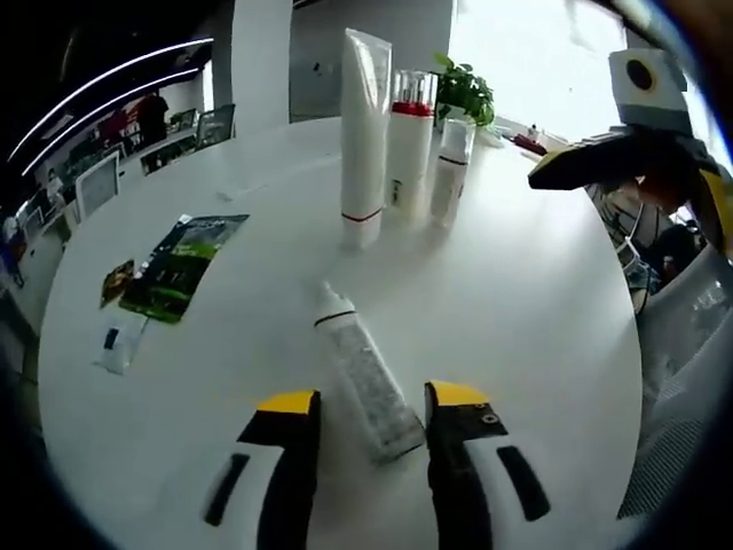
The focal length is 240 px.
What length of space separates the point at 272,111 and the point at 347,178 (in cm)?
277.3

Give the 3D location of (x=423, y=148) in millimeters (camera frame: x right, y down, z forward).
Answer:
(55, -133, 224)

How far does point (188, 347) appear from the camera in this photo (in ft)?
0.44

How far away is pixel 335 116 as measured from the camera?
2.47 m

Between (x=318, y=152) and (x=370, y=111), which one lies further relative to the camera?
(x=318, y=152)

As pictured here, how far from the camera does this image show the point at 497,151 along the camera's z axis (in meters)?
0.69

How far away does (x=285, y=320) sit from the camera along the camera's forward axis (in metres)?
0.16

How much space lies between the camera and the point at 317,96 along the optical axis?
2363 mm

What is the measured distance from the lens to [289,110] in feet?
7.62

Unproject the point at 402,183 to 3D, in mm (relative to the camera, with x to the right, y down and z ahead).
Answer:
(35, -100, 250)

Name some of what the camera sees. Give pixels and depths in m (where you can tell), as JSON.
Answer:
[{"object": "small card", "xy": [113, 344]}, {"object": "potted plant", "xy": [465, 92], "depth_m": 0.666}, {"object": "white cap", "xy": [333, 300], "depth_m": 0.148}, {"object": "small bottle", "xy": [450, 171], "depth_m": 0.208}, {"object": "round white table", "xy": [527, 311], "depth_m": 0.177}, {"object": "mesh chair", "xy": [688, 378]}]

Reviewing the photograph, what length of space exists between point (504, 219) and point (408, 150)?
0.562 feet

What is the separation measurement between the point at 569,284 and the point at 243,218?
15.40 inches

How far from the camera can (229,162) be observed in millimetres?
449

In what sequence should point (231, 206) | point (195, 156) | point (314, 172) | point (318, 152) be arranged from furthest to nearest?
point (195, 156) → point (318, 152) → point (314, 172) → point (231, 206)

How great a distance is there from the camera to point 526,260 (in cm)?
22.8

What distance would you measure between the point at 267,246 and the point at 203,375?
0.14 meters

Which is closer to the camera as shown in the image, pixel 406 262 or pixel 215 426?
pixel 215 426
